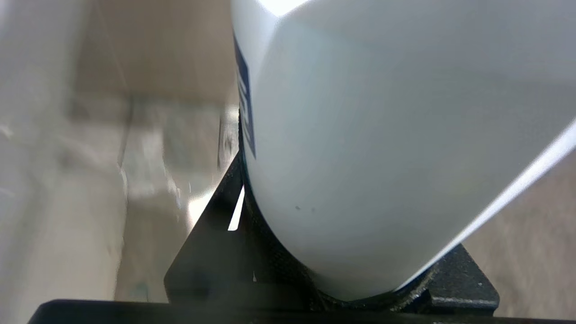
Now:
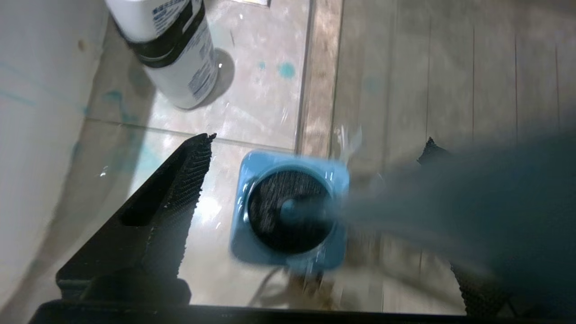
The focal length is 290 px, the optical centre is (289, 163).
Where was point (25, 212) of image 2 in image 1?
out of view
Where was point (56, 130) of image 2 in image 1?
out of view
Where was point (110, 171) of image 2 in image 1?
out of view
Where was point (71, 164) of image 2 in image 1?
out of view
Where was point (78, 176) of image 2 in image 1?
out of view
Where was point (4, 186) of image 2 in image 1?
out of view
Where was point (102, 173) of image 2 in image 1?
out of view
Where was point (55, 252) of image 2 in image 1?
out of view
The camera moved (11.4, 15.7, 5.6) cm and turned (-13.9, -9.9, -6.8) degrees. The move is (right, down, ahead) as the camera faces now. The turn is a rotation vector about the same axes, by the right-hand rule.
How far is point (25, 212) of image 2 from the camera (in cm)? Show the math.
Same point in image 1: out of view, so can't triangulate
Depth ≈ 35.2 cm
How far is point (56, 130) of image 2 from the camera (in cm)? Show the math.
Same point in image 1: out of view, so can't triangulate
Depth ≈ 37.9 cm
